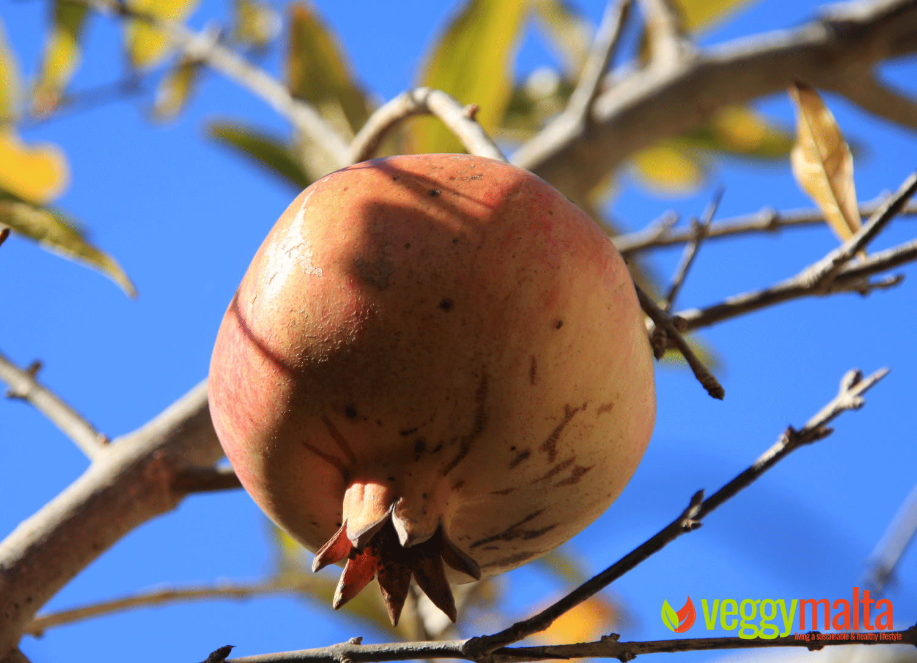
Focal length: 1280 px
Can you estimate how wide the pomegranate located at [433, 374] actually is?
86 mm
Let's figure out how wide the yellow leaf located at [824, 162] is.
14 mm
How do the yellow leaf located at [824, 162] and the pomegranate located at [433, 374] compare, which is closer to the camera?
the pomegranate
